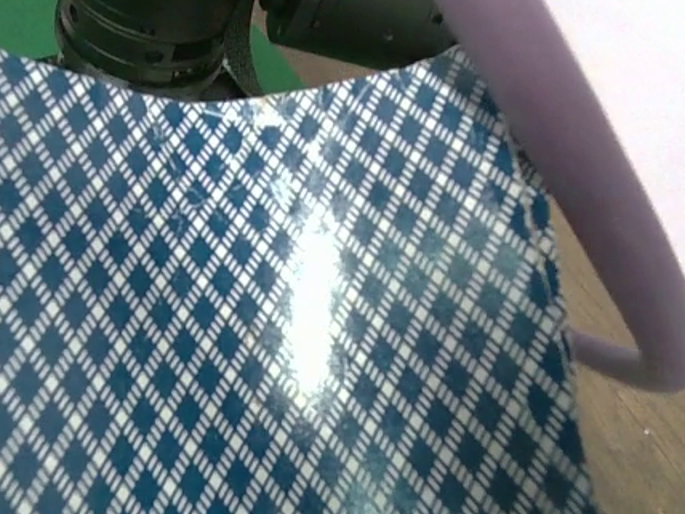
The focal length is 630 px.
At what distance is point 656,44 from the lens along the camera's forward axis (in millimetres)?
525

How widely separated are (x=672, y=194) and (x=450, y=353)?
58.7 cm

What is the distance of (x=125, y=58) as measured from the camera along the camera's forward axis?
0.623ft

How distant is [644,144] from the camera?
0.568m

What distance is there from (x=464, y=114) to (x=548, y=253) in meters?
0.016

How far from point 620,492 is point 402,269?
1.504 ft

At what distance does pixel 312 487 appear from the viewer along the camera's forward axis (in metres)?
0.053

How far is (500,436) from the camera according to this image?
0.056 m

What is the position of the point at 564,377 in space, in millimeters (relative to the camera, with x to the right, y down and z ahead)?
(19, 10, 56)

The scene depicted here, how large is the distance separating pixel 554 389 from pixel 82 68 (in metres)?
0.191

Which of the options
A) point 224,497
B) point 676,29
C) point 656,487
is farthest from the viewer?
point 676,29

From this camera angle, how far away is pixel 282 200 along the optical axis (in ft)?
0.199

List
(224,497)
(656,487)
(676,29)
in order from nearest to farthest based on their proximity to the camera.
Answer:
(224,497) < (656,487) < (676,29)

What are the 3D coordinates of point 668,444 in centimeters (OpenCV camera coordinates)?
(24.2, 13.9, 49.1)

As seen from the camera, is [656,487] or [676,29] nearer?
[656,487]

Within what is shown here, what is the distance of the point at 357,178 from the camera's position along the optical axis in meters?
0.062

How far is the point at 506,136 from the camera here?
62 millimetres

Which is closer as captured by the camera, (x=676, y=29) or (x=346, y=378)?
(x=346, y=378)

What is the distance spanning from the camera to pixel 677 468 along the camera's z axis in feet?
1.593

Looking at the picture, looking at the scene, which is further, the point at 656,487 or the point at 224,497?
the point at 656,487

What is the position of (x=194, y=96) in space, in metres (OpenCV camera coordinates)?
(-0.052, -0.056, 0.213)
